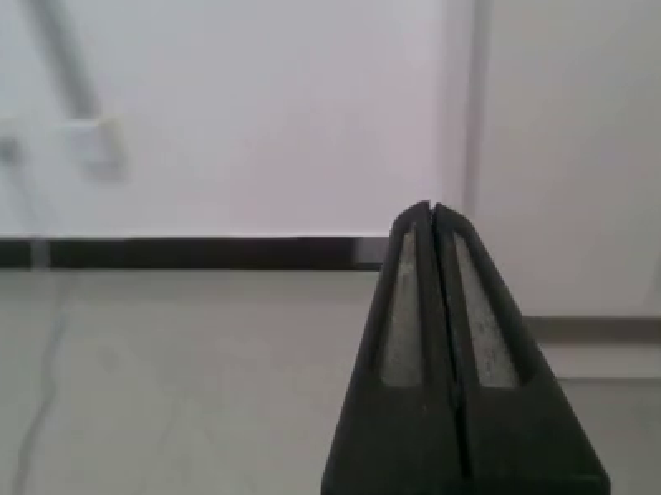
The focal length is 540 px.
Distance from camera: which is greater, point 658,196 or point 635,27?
point 658,196
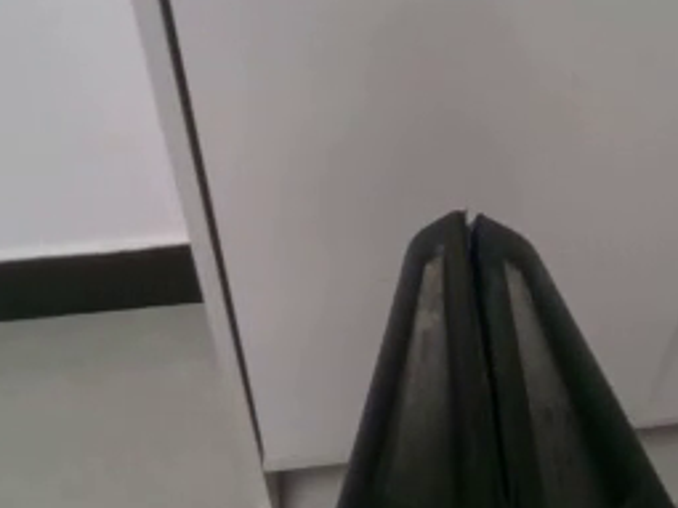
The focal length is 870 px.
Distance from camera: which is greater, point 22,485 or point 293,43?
point 22,485
